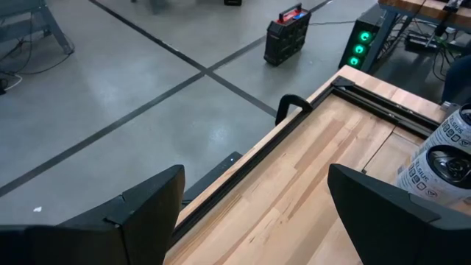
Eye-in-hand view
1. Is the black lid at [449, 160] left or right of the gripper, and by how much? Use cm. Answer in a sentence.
For the fingers to line up with the black lid at [449, 160], the hand should shift 21.6 cm right.
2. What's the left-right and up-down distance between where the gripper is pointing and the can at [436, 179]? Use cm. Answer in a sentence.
Aligning the claw with the can at [436, 179] in the end effector's frame takes 19.5 cm right and 7.1 cm down.
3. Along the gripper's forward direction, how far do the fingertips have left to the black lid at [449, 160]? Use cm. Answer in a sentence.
Looking down the gripper's axis, the fingertips are behind the black lid at [449, 160] by 13.1 cm.
